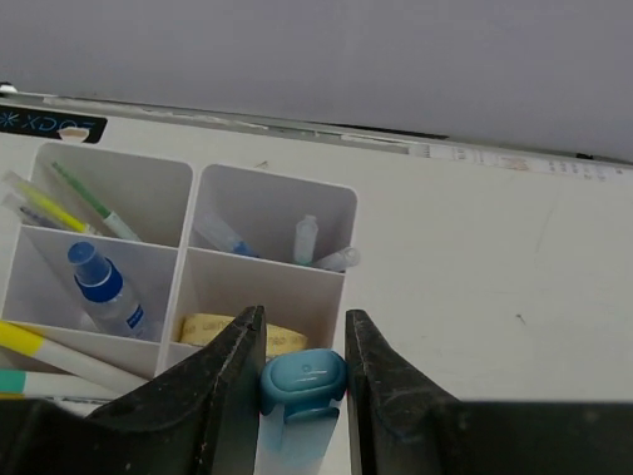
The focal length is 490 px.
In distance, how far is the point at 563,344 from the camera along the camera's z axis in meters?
0.400

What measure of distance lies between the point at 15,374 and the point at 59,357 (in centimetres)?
2.3

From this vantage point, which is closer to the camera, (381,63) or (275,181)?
(275,181)

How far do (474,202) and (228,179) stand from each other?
27.1cm

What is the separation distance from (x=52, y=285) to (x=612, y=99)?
51.6cm

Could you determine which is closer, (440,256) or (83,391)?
(83,391)

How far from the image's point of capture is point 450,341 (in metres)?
0.392

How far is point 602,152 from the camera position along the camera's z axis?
0.544 metres

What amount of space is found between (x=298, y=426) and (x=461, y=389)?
11.13 inches

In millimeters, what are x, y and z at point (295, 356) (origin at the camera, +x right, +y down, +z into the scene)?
(-5, 30, 121)

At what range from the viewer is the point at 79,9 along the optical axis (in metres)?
0.443

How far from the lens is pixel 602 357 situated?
1.298ft

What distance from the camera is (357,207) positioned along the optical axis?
292mm

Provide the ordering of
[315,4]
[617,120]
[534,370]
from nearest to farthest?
1. [534,370]
2. [315,4]
3. [617,120]

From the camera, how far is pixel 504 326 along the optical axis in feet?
1.325

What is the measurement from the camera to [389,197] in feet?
1.536

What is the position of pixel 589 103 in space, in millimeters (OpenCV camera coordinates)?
(272, -133, 490)
